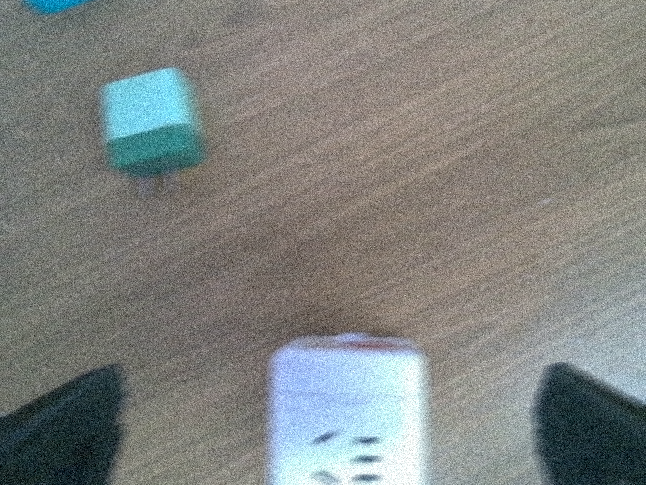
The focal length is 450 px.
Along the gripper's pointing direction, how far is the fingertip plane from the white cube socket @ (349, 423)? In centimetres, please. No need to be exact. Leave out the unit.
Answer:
4
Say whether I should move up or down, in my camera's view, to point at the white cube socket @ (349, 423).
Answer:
down
